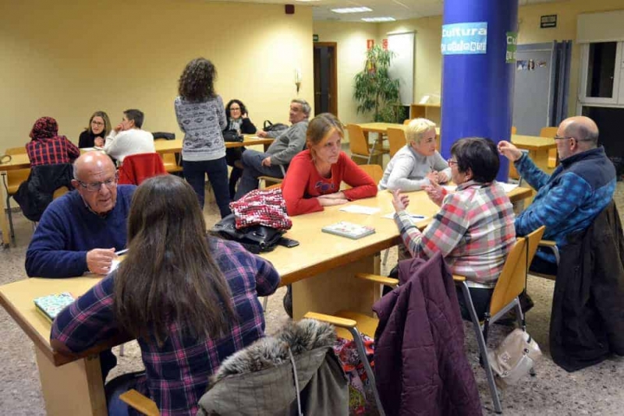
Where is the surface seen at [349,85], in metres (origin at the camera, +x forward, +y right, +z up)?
(11.48, 0.75, 2.49)

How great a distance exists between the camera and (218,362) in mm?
1492

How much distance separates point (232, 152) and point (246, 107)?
2.19 meters

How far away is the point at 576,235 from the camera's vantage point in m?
2.78

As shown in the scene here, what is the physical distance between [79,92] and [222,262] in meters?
6.47

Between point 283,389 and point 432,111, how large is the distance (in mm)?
10279

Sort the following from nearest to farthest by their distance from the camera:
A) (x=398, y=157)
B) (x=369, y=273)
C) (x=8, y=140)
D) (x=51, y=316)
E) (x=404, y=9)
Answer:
1. (x=51, y=316)
2. (x=369, y=273)
3. (x=398, y=157)
4. (x=8, y=140)
5. (x=404, y=9)

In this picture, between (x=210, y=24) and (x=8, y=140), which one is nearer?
(x=8, y=140)

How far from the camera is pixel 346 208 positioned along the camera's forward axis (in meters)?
3.10

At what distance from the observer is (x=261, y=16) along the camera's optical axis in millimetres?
8570

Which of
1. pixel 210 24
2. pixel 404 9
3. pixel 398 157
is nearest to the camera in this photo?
pixel 398 157

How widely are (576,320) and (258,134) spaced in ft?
15.2

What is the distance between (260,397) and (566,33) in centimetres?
888

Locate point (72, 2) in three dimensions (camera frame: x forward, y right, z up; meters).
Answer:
(6.96, -2.94, 2.52)

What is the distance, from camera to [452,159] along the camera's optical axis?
2520 millimetres

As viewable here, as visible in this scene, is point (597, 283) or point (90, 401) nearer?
point (90, 401)

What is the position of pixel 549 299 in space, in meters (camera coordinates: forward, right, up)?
(3.65, 1.53, -0.59)

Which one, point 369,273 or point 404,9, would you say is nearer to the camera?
point 369,273

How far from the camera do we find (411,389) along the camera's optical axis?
1.87m

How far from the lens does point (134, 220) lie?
149 centimetres

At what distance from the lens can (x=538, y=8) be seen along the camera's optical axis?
8953 mm

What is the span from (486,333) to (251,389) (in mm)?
1480

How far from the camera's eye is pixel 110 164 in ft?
7.39
